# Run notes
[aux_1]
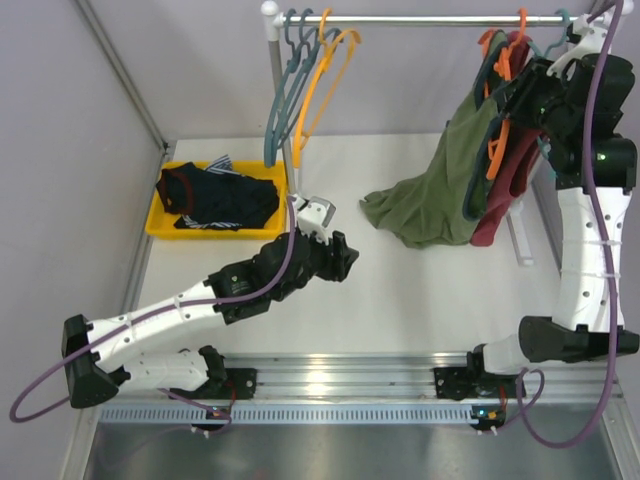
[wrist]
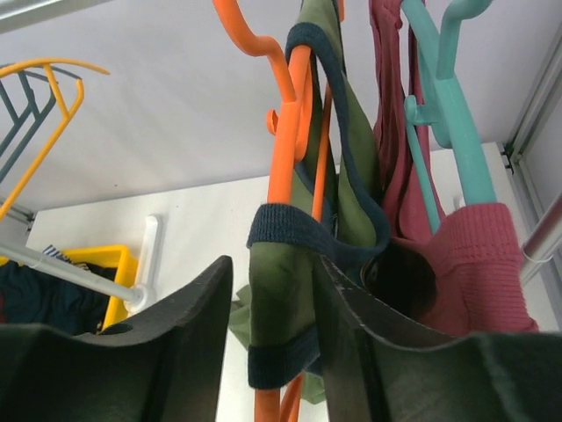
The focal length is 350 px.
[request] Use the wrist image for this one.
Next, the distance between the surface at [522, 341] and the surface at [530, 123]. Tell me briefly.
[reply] ~686mm
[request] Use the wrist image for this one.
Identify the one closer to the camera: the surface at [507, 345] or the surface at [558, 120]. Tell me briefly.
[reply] Closer: the surface at [507, 345]
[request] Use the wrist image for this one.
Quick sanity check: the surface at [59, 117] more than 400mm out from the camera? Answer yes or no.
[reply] yes
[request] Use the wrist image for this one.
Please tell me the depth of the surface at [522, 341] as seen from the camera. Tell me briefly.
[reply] Roughly 34mm from the viewpoint.
